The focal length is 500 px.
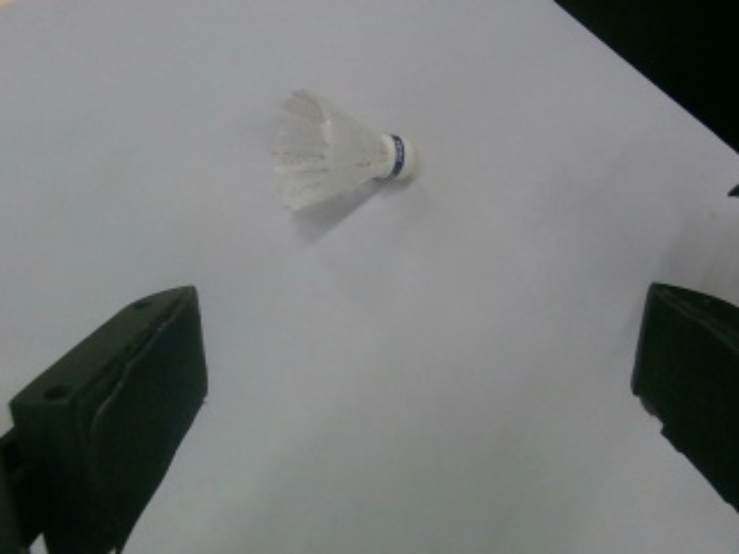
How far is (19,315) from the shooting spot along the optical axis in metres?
0.221

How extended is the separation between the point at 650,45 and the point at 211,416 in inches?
19.15

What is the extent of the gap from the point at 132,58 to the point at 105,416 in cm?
29.2

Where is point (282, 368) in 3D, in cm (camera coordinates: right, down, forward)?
(-4.2, 4.4, 24.2)

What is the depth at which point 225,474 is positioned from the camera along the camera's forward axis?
8.54 inches

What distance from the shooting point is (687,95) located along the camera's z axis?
435 mm

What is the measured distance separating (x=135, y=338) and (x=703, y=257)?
0.387 meters

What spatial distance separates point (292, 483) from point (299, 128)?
18.6cm

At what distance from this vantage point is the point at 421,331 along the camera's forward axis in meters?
0.270

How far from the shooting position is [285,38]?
1.088 ft

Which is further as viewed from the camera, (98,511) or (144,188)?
(144,188)

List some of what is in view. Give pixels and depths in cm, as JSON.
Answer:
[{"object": "white shuttlecock", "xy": [333, 151], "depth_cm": 24.3}]

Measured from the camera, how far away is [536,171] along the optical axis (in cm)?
34.2

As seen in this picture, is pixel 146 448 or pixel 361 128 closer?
pixel 146 448

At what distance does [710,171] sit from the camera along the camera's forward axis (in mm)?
388

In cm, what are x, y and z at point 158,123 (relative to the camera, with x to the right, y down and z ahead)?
(-11.8, -8.6, 27.9)

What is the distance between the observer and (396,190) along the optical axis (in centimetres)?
30.4

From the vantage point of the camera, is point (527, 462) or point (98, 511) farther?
point (527, 462)
